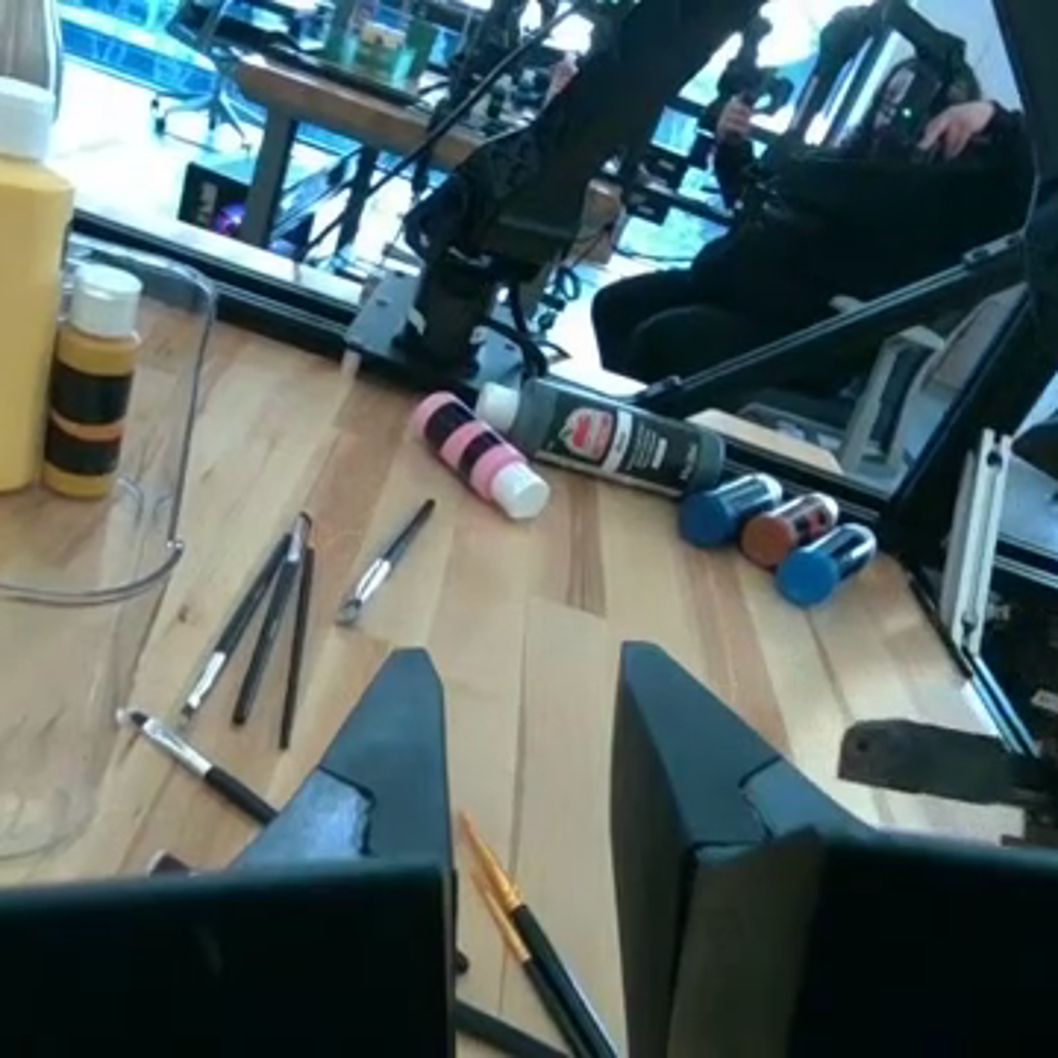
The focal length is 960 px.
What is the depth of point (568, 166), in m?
0.567
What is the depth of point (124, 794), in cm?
30.9
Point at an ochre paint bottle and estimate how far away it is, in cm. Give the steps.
Pixel: (98, 342)
Edge pixels: (71, 494), (111, 268)
Apparent span = sqrt((111 - 71)^2 + (494 - 268)^2) = 230 px
Physical span ≈ 10.3 cm
Depth = focal length * physical span / apparent span = 960 * 10.3 / 230 = 43.0 cm
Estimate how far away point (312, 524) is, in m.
0.485
